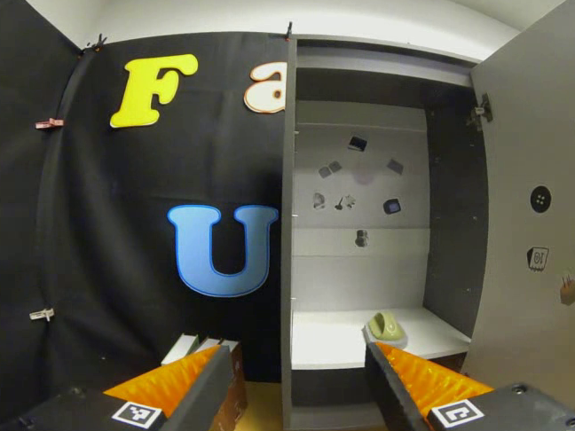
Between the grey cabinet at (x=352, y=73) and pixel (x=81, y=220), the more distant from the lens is pixel (x=81, y=220).
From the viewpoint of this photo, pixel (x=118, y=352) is 0.75 m away.
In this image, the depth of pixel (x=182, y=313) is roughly 0.80 m.
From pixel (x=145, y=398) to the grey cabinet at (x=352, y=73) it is 0.58 m.
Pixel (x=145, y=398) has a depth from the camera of 0.08 m.
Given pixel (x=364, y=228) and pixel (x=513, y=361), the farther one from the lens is pixel (x=364, y=228).
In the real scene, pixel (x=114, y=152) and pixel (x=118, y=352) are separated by 0.76 m, point to point.
